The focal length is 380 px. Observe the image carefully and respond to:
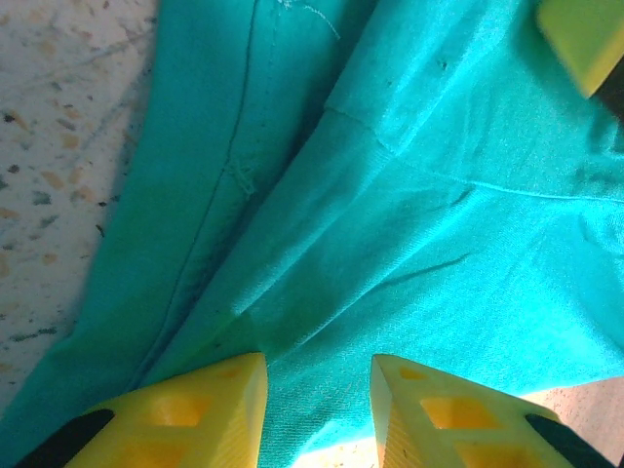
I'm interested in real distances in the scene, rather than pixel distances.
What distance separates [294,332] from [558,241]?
0.13 meters

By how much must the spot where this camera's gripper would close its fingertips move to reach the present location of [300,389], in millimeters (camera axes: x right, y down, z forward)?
(-4, 7, 7)

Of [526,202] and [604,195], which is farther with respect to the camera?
[604,195]

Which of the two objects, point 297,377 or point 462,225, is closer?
point 297,377

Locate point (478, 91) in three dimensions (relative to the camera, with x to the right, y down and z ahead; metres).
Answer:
(0.048, -0.041, 0.109)

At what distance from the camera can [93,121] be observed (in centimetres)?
6.2

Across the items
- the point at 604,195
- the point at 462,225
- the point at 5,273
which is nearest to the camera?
the point at 5,273

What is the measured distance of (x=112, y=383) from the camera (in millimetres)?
73

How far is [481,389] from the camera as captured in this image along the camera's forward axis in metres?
0.07

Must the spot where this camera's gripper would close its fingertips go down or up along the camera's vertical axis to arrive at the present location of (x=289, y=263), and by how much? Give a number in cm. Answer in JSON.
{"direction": "up", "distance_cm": 2.8}

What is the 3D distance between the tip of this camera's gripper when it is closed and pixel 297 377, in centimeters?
0.8

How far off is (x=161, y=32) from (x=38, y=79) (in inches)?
0.80

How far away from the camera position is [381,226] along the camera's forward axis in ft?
0.33

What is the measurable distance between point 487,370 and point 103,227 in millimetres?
151

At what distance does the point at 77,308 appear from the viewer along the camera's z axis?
6.8 centimetres

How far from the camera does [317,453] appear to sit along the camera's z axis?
119 millimetres

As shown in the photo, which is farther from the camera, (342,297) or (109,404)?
(342,297)

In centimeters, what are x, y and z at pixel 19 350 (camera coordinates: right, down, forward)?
(-5.0, 2.0, 6.4)

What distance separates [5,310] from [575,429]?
1.407 feet

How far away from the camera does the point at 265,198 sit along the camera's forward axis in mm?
82

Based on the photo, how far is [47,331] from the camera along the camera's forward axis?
6.6cm

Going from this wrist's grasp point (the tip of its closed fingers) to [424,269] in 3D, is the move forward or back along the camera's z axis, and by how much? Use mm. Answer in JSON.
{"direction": "forward", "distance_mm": 24}

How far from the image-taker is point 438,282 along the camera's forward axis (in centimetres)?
12.0

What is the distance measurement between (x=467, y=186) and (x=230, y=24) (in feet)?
0.26

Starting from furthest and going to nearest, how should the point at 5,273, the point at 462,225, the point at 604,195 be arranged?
the point at 604,195, the point at 462,225, the point at 5,273

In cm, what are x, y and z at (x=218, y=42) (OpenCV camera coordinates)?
(-1.7, -3.4, 6.8)
